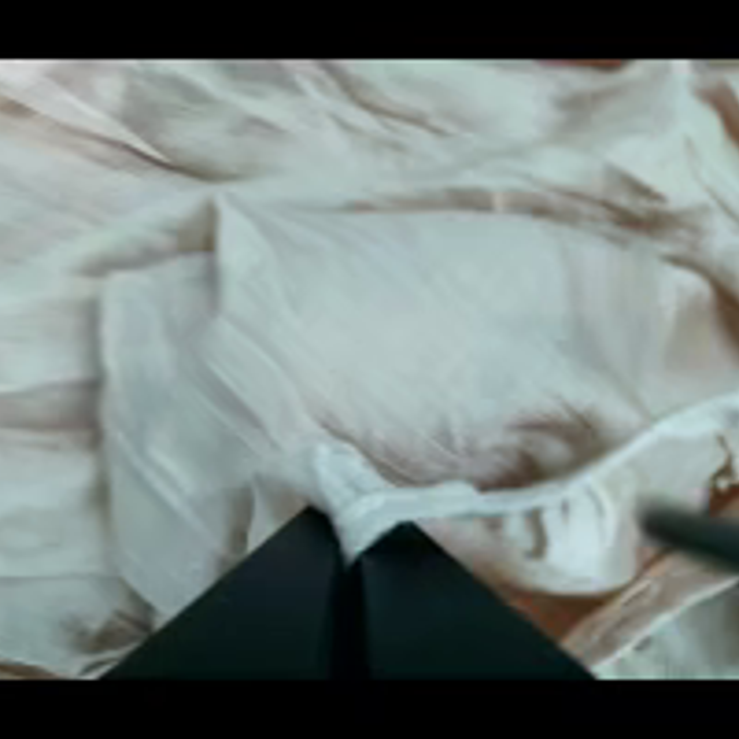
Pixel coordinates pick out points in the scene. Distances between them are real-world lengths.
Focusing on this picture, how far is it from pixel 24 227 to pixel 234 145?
62mm

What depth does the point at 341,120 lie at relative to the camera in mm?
254

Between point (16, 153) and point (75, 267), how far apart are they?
0.110ft

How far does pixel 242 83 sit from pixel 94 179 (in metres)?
0.049

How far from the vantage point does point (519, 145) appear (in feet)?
0.873

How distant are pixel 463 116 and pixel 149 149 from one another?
0.091 meters

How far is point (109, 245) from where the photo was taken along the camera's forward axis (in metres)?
0.243

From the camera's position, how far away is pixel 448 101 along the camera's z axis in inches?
10.23

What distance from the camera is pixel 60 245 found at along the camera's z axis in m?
0.240

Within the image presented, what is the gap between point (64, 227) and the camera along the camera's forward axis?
0.240 m

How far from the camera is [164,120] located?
242 mm

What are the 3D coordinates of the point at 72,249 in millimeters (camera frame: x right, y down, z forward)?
(-82, -33, 241)

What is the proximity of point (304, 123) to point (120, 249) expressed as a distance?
0.063m

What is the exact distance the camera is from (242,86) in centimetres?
24.6

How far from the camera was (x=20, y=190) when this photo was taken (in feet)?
0.772

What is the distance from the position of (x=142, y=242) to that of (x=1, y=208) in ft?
0.124

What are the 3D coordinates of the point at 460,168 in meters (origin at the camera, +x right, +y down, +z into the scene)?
(0.027, -0.059, 0.264)

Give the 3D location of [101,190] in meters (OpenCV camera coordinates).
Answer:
(-0.073, -0.049, 0.240)
